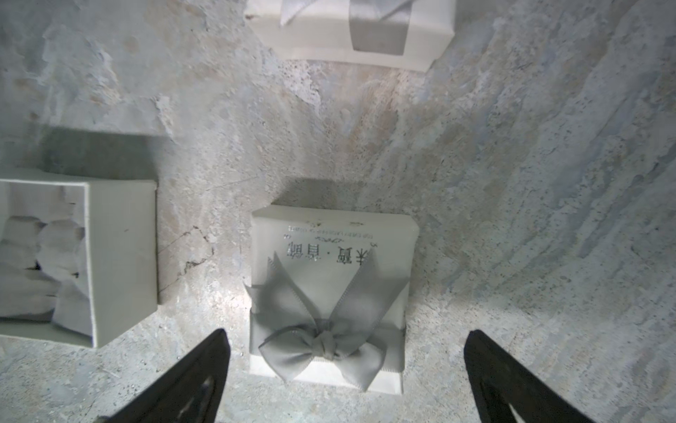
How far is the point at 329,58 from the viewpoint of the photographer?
118mm

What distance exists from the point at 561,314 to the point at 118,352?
263 mm

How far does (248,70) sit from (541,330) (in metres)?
0.204

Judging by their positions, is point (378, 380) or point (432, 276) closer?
point (378, 380)

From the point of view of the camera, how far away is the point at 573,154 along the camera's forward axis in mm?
119

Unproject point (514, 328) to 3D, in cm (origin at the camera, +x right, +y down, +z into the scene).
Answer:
(9.3, 6.1, 13.0)

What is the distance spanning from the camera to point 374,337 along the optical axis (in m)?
0.108

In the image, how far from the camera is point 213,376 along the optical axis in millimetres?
86

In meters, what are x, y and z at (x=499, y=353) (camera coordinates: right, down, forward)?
(0.052, 0.045, 0.080)

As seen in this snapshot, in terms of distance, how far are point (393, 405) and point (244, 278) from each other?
0.371 ft

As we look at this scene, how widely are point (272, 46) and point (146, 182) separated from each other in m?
0.096

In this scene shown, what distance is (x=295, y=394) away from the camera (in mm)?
146

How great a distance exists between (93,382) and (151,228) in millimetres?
112

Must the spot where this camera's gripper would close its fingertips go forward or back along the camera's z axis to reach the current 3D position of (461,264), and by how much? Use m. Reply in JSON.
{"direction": "forward", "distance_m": 0.034}

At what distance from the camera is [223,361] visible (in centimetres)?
9.4

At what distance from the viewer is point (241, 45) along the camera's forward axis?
12.4cm

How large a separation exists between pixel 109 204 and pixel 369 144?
0.420 feet

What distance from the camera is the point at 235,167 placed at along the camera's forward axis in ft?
0.434

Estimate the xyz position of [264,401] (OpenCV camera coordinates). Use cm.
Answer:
(-4.9, 11.2, 14.8)

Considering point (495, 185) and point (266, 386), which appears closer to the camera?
point (495, 185)

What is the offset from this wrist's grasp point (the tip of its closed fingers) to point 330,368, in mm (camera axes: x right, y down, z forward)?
(-7, 18, 13)

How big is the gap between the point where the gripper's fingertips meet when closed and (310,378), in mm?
31

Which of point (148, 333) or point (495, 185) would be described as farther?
point (148, 333)

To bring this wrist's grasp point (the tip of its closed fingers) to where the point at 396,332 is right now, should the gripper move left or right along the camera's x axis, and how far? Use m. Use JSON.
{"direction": "right", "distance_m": 0.023}

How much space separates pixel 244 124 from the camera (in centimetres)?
12.9
